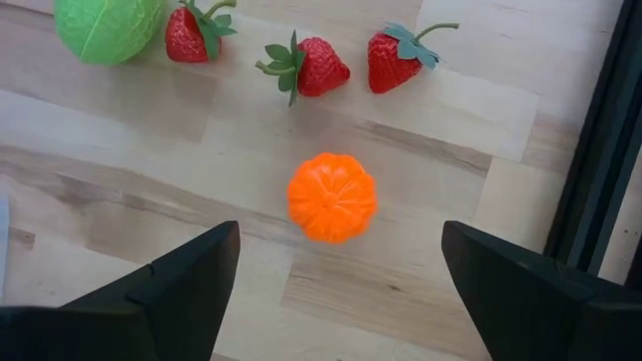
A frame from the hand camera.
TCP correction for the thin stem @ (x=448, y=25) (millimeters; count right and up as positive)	(+70, +75)
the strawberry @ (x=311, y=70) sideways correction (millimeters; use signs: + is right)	-15
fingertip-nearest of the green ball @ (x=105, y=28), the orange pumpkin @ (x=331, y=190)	orange pumpkin
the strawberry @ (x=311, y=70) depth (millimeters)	179
